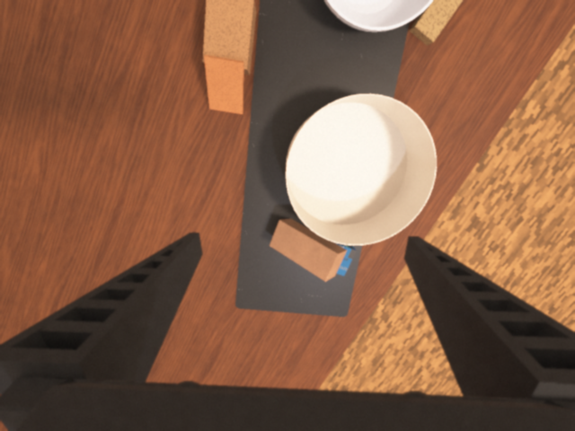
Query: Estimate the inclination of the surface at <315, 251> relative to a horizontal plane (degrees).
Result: 36°
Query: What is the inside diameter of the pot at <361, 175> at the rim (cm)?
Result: 21 cm
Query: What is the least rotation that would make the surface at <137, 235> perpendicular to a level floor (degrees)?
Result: 90°
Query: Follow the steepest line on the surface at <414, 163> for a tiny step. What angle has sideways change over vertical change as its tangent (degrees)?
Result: 3°
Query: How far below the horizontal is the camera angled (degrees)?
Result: 73°
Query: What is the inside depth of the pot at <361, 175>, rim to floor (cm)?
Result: 9 cm
